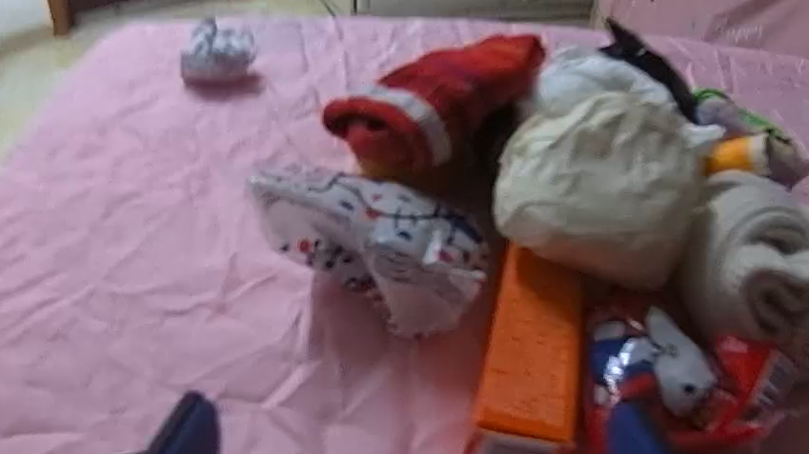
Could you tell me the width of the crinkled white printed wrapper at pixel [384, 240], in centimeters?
approx. 3.3 cm
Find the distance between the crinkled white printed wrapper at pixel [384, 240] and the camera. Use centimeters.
approx. 15.1 cm
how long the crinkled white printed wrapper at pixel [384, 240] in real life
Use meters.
approx. 0.064 m
